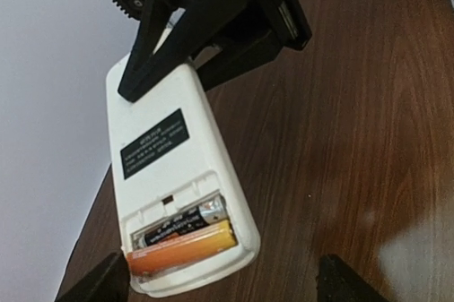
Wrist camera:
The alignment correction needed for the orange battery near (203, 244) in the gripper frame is 1 cm left and 1 cm up.
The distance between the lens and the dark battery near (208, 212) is 10 cm.
